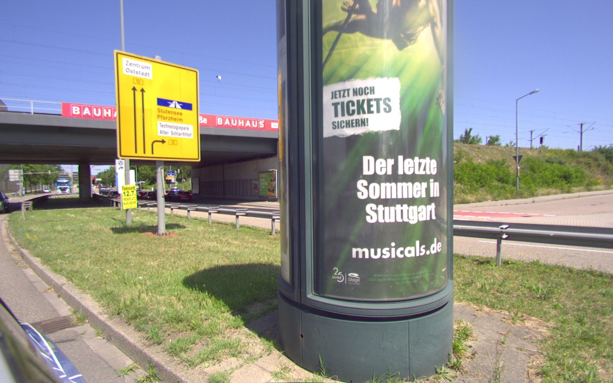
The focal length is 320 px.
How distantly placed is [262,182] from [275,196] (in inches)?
123

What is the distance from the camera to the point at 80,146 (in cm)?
2504

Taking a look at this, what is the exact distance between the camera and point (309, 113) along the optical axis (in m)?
2.29

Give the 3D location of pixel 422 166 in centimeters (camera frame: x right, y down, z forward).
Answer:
(83, -16, 220)

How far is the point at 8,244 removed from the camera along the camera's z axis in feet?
30.7

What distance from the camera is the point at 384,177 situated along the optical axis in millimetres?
2117

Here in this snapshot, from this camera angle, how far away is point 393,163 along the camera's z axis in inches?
81.6

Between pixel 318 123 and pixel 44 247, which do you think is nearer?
pixel 318 123

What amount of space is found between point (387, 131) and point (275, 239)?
279 inches

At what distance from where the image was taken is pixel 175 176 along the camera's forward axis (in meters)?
76.3

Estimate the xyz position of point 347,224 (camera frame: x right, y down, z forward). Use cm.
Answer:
(117, 86, 816)

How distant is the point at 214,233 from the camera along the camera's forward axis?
10287mm

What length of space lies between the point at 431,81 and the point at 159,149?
369 inches

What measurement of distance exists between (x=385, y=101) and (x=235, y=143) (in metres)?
30.0

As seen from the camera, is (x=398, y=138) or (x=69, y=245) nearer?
(x=398, y=138)

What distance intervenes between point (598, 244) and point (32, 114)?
1168 inches

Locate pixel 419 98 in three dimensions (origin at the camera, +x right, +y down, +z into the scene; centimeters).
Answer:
(80, -61, 217)

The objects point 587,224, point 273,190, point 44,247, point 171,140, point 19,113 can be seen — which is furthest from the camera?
point 273,190

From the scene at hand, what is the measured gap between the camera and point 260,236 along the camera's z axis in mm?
9570

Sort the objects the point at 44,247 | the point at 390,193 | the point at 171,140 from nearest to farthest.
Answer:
the point at 390,193 < the point at 44,247 < the point at 171,140

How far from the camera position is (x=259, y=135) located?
97.7ft

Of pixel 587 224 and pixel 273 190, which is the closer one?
pixel 587 224

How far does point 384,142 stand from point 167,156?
30.6 feet
